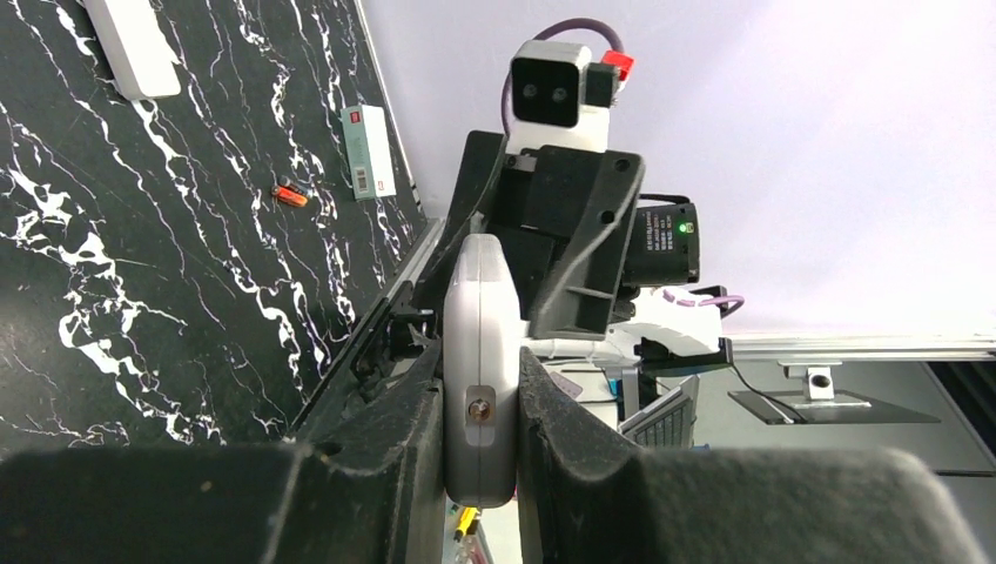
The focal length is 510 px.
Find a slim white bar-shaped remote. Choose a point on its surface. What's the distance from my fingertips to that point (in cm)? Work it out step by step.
Where the fingertips would meet: pixel (480, 347), depth ≈ 14.9 cm
Slim white bar-shaped remote: pixel (129, 34), depth ≈ 33.8 cm
Ahead = object depth - fingertip depth = 33.8 - 14.9 = 18.9 cm
Right of the fingertips ≈ -24.0 cm
Down from the fingertips ≈ -18.8 cm
Total distance = √(ahead² + right² + down²) = √(18.9² + (-24.0)² + (-18.8)²) = 35.9 cm
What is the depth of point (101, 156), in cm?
33.7
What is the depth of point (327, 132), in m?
0.593
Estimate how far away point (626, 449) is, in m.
0.075
